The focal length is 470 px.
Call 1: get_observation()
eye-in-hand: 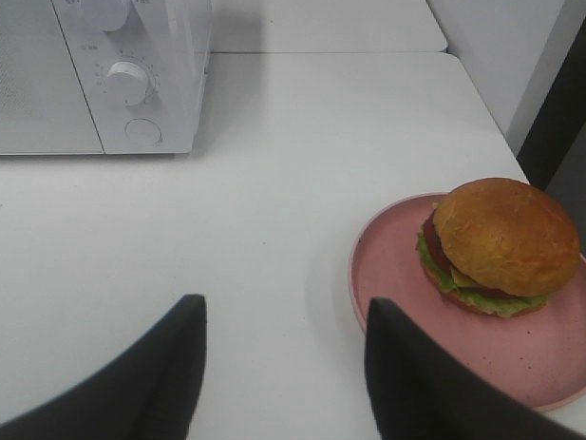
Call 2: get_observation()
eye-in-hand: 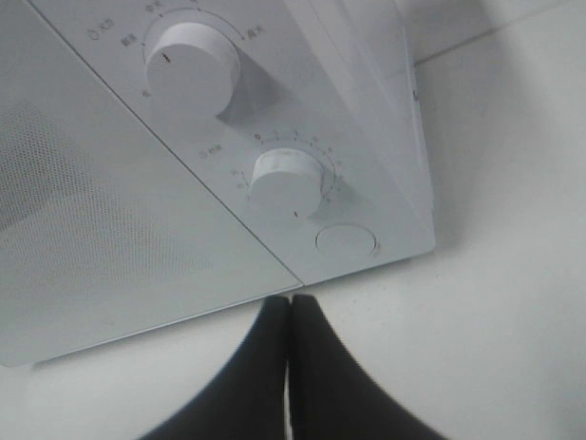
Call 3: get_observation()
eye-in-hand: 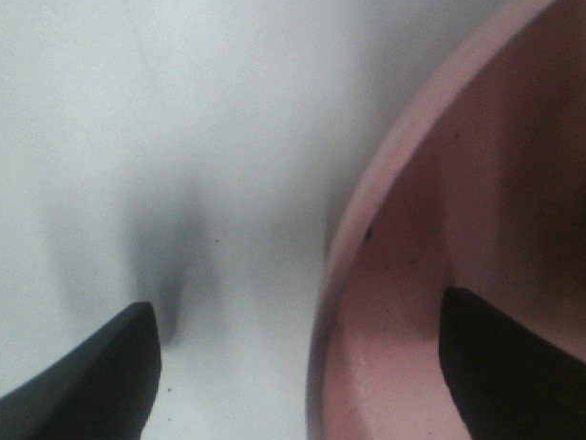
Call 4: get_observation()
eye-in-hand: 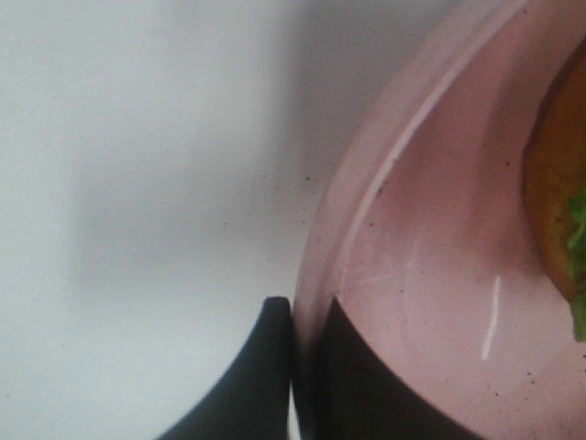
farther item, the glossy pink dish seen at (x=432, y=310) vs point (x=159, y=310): Point (x=159, y=310).
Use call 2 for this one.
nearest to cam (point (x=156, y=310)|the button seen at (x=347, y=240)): The button seen at (x=347, y=240).
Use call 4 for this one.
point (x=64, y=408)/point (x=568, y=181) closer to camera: Point (x=568, y=181).
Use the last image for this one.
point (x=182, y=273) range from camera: 162 mm.
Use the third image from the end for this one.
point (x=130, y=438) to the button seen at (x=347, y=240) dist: 219 mm.
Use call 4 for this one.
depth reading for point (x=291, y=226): 166 mm.
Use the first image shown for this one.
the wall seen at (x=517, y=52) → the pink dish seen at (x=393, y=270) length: 298 mm.
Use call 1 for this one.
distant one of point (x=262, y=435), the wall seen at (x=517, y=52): The wall seen at (x=517, y=52).
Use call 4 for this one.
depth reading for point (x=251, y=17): 136 mm.
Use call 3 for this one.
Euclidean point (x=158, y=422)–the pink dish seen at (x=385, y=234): 82 mm.
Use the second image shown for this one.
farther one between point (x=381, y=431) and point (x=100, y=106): Point (x=100, y=106).
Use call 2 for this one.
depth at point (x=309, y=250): 293 mm.
